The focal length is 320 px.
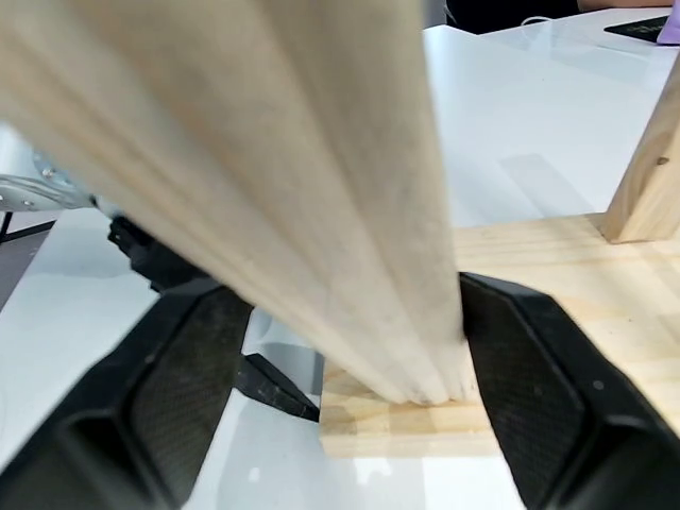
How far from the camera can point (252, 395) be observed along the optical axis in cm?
17.5

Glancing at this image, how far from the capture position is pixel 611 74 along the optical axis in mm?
425

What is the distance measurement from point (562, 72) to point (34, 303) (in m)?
0.675

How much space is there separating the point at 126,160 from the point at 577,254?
223 millimetres

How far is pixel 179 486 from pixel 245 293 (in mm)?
39

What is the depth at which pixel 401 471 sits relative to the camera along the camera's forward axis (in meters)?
0.146

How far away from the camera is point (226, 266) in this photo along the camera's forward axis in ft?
0.201

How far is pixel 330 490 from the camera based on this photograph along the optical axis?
146 millimetres

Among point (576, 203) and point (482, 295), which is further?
point (576, 203)

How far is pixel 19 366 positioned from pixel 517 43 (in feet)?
2.624

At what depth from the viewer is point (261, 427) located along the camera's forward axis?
0.172 m

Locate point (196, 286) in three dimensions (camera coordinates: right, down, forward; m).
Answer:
(-0.034, 0.003, 0.073)

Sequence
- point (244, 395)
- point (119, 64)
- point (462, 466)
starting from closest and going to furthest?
point (119, 64)
point (462, 466)
point (244, 395)

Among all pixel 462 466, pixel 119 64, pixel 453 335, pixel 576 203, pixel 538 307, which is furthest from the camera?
pixel 576 203

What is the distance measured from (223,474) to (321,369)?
71 mm

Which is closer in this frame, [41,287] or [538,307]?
[538,307]

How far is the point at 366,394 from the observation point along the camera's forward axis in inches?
6.09

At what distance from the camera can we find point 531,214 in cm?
25.7

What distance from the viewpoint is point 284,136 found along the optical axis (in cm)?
4.7

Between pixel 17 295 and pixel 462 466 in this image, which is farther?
pixel 17 295

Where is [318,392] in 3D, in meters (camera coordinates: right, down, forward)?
(-0.015, 0.068, 0.183)

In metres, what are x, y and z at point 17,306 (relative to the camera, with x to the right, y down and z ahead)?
(-0.282, 0.030, 0.275)

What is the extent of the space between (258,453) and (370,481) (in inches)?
2.28
